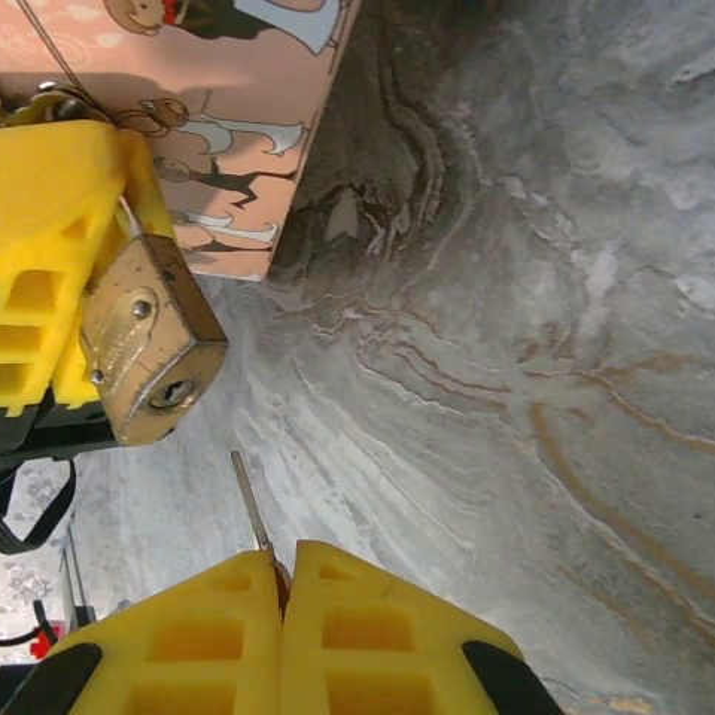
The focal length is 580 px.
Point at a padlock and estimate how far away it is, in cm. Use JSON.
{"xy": [151, 350], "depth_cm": 9.6}
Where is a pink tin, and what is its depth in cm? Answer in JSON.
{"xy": [228, 136], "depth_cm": 12.7}
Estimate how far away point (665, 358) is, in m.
0.090
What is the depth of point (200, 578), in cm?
8.0
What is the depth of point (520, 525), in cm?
10.9
